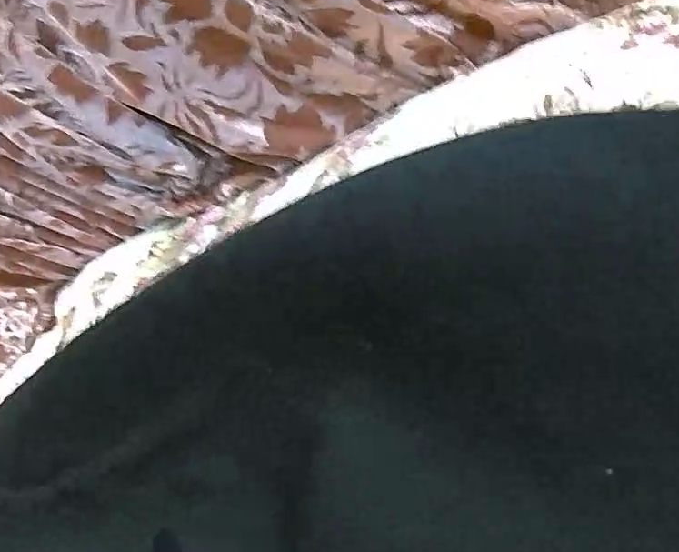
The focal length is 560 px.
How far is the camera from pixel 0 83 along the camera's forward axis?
48.8 cm

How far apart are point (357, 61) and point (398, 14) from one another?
62 millimetres

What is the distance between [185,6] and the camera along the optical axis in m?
0.43

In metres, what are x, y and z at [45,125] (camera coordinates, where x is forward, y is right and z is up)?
(0.520, -0.298, 0.174)

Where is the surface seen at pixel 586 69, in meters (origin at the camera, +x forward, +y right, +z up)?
(0.291, 0.145, 0.127)

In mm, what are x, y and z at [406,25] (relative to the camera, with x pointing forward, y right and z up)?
(440, 61, 215)

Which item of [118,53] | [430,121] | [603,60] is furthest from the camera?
[118,53]

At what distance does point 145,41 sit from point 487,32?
29.2 centimetres

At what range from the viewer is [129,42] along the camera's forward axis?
460 mm

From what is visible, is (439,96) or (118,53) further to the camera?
(118,53)

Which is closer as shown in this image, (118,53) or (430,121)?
(430,121)

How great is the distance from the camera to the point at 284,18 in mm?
449

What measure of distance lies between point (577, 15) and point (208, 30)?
0.996 feet

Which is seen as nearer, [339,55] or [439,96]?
[439,96]

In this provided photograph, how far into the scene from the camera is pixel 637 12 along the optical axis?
1.036 feet

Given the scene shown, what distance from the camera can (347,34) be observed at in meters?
0.46

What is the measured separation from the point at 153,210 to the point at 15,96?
206 millimetres

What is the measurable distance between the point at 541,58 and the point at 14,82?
1.595 ft

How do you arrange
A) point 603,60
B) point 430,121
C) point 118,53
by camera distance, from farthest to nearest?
1. point 118,53
2. point 430,121
3. point 603,60

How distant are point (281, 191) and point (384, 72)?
14.7 centimetres

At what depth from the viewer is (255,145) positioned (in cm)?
52.7

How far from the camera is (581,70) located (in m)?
0.29

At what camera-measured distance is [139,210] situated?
0.61 m
